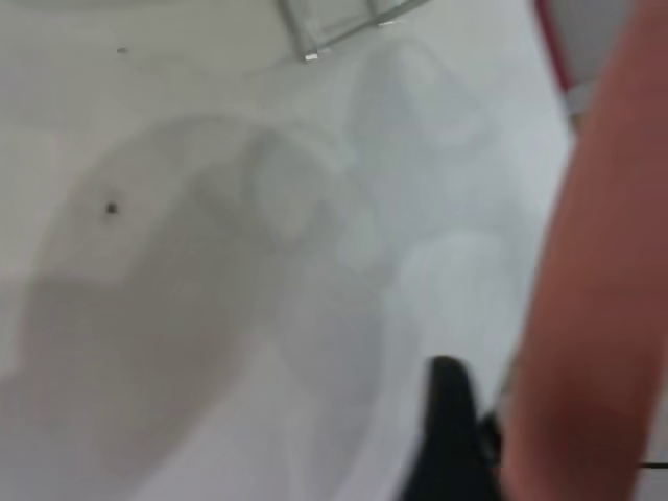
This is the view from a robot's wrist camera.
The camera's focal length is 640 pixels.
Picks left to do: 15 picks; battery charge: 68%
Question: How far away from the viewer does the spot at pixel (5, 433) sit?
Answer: Around 204 mm.

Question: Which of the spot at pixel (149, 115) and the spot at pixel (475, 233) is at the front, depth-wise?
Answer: The spot at pixel (149, 115).

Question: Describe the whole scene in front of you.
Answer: A pale, whitish surface fills most of the view, with soft overlapping shadows and a couple of small dark specks on it. Part of a metal wire object shows at the top, and a blurry reddish-pink shape runs down the right side. A blurry black shape sits at the bottom edge.

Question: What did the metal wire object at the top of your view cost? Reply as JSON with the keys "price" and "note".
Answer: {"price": null, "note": "The price can't be told from the photo."}

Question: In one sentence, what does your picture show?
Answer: It shows a close view of a white surface with grey shadows, part of a wire object at the top, and blurry reddish and black shapes close to the camera.

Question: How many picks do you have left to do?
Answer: I have 15 picks left to do.

